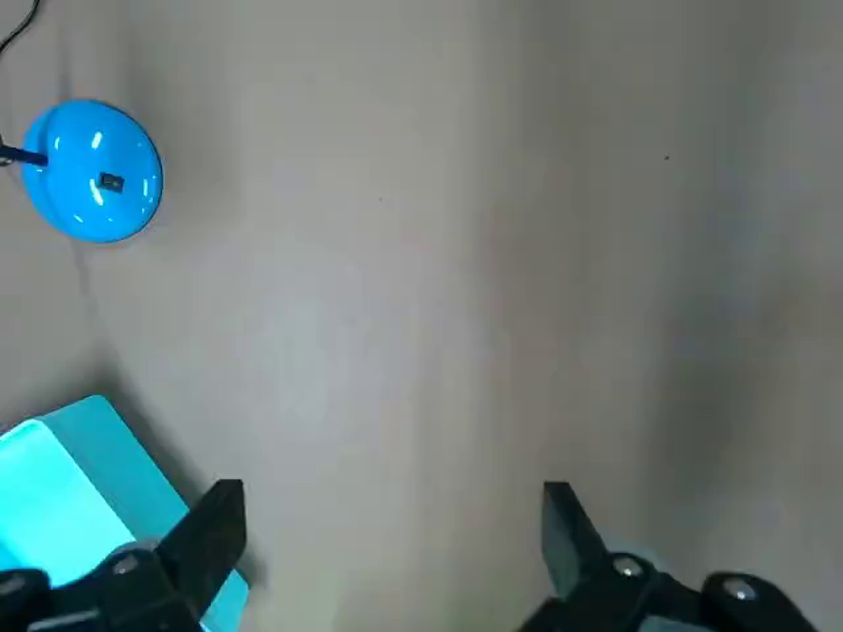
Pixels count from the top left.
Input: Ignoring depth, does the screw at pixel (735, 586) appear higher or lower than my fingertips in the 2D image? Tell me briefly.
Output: The screw at pixel (735, 586) is lower in the 2D image.
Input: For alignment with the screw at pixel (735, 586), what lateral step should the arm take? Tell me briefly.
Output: From here, 6.4 centimetres right.
